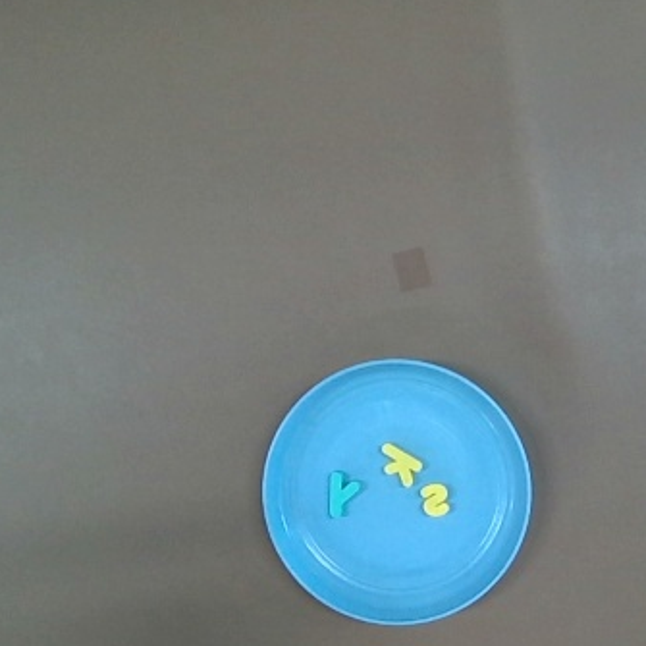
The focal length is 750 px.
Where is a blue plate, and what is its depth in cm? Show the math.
Location: (396, 488)
Edges: (263, 492), (531, 492)
Span in the image = 531 - 263 = 268 px
Actual span: about 19.9 cm
Depth = focal length * actual span / span in the image = 750 * 19.9 / 268 = 55.7 cm
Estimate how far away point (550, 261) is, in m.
0.56
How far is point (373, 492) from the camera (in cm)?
56.8
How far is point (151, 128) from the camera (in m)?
0.56
